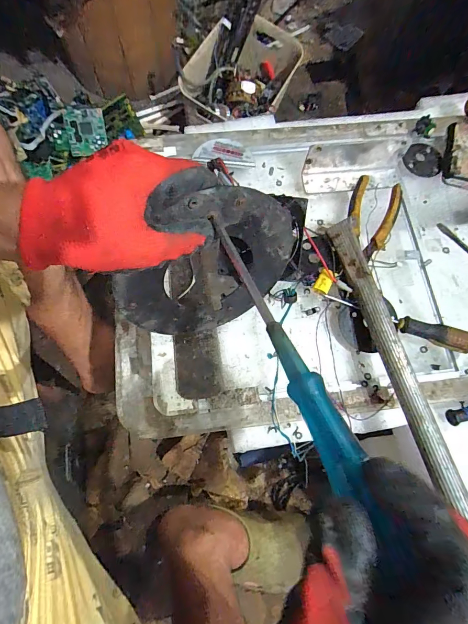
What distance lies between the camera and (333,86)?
36.55 inches

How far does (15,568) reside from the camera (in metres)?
0.207

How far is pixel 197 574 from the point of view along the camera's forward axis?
420 millimetres

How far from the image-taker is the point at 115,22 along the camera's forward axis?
2.311ft

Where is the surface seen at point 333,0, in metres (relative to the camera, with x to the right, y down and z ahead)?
(0.322, -1.009, 1.084)

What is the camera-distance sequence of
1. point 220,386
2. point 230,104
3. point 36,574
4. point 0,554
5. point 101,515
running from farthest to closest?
1. point 230,104
2. point 101,515
3. point 220,386
4. point 36,574
5. point 0,554

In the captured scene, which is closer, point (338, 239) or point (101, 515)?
point (338, 239)

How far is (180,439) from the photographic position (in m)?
0.581

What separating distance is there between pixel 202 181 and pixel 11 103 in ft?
2.640

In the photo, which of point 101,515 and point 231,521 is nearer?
point 231,521

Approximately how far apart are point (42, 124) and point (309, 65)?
2.491 feet

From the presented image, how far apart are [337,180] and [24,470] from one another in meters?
0.478

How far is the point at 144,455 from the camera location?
0.607 meters

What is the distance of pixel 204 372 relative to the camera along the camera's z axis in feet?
1.234

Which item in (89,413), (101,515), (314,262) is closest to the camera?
(314,262)

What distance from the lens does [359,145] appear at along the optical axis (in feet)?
1.392

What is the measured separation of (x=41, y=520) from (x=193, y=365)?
0.620 ft

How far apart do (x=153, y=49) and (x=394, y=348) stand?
2.788 ft

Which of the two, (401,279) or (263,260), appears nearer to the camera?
(263,260)

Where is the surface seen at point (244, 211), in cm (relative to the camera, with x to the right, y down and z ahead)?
(0.8, -8.4, 27.7)

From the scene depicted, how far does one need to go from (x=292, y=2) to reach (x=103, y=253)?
128.5 cm

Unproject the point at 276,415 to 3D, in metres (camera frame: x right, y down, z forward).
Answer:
(0.046, 0.113, 0.362)

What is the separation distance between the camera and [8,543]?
21.0 centimetres
